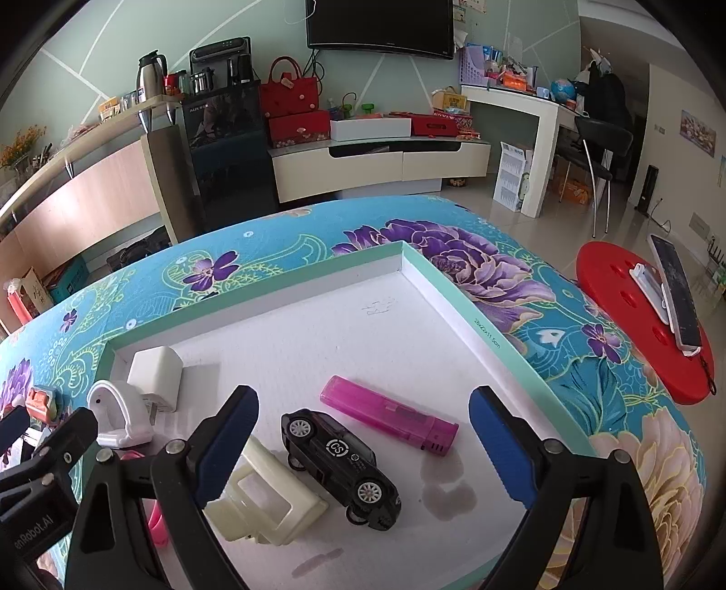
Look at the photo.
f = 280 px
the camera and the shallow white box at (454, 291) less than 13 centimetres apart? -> No.
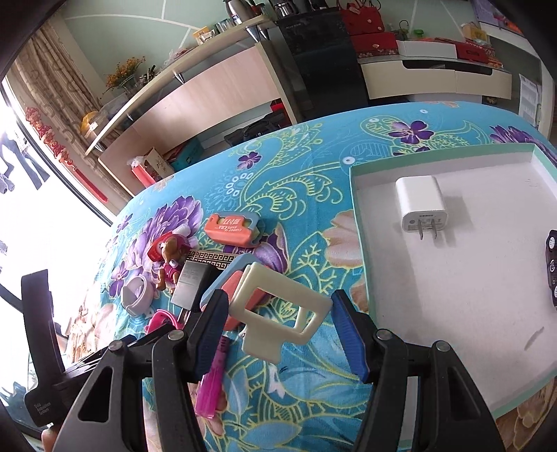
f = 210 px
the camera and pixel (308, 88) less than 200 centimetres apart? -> Yes.
